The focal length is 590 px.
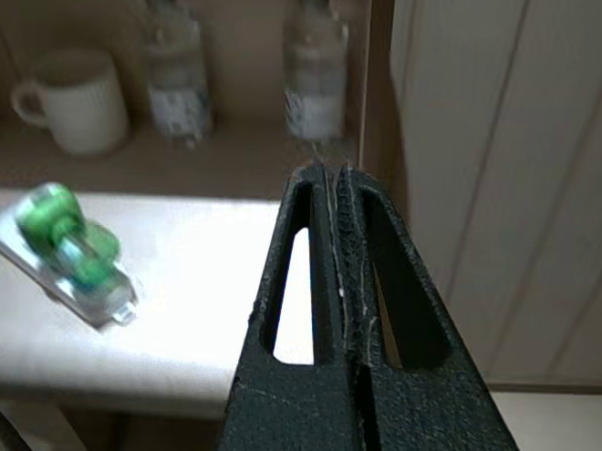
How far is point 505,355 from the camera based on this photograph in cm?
106.2

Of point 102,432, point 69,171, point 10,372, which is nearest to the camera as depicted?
point 10,372

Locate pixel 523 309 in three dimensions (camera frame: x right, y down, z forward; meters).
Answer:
(0.355, 0.134, 0.950)

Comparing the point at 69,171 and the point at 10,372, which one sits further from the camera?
the point at 69,171

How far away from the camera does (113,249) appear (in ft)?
1.613

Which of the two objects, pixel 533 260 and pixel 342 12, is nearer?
pixel 342 12

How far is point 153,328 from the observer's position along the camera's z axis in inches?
20.68

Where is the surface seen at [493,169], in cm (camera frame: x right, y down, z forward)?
(24.0, -7.0, 73.4)

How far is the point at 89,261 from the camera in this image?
48.0 cm

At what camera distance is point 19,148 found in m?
0.703

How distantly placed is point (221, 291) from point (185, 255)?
6.0 centimetres

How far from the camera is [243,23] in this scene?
61.4 centimetres

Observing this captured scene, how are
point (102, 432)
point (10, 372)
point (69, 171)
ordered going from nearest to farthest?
point (10, 372) < point (69, 171) < point (102, 432)

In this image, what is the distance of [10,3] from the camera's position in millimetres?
614

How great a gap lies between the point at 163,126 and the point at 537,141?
0.441m

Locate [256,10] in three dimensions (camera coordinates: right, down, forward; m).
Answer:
(-0.046, -0.225, 0.604)

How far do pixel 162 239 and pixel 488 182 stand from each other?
415mm

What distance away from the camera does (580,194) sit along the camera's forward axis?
759 mm

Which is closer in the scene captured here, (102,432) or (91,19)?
(91,19)

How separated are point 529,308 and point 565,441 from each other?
397 mm

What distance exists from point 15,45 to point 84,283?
0.334 metres

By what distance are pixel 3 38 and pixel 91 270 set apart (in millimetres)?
346

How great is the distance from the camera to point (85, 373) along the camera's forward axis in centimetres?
50.1
